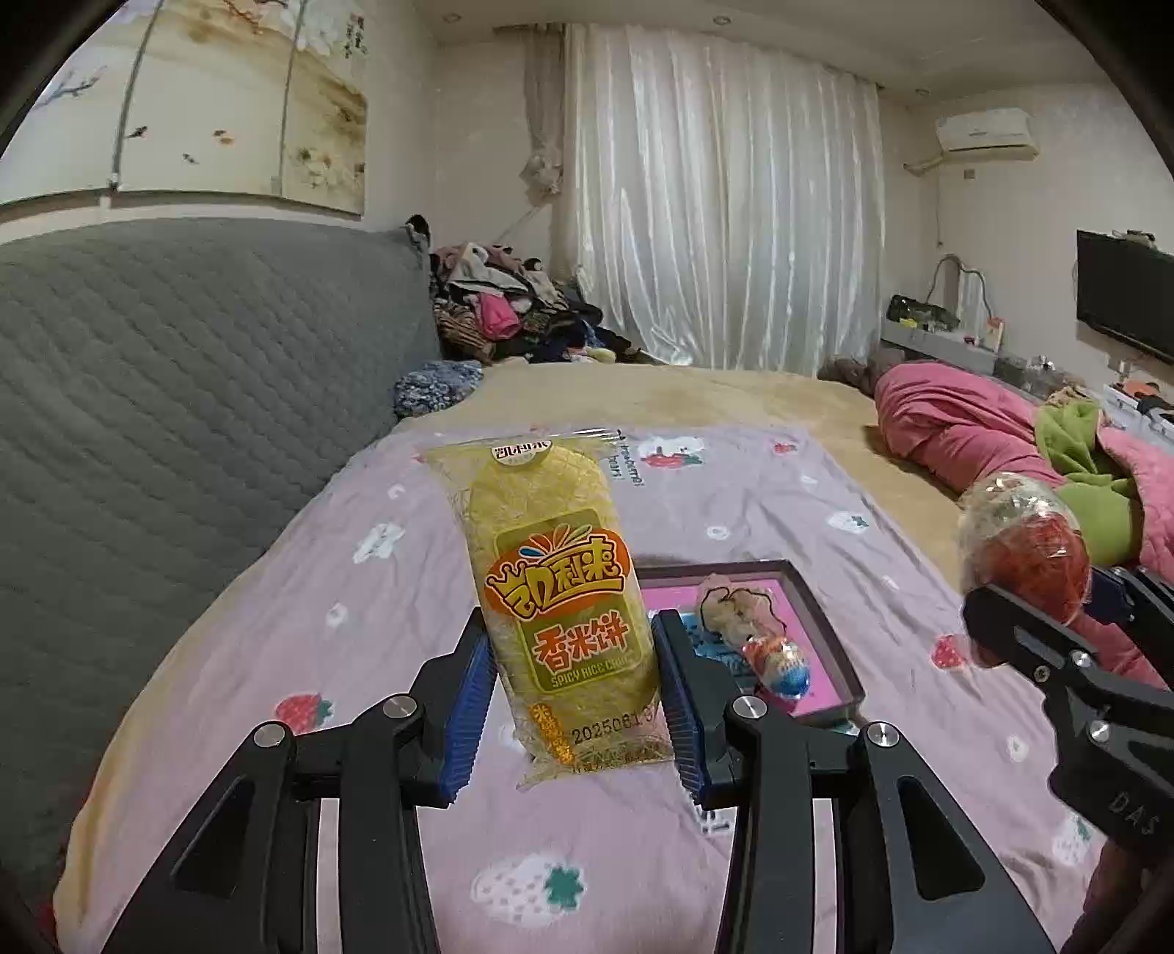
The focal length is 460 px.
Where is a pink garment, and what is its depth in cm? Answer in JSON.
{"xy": [499, 323], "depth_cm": 164.5}
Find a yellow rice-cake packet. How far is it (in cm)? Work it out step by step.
Position in the image: (548, 555)
Edge pixels: (485, 619), (637, 584)
Size in pixels = sqrt((637 - 485)^2 + (619 - 584)^2) = 156 px
Physical size ≈ 3.8 cm
Depth = focal length * physical size / size in pixels = 460 * 3.8 / 156 = 11.2 cm
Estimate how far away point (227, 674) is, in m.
0.357
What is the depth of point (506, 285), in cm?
180.5
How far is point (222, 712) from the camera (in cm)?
31.5
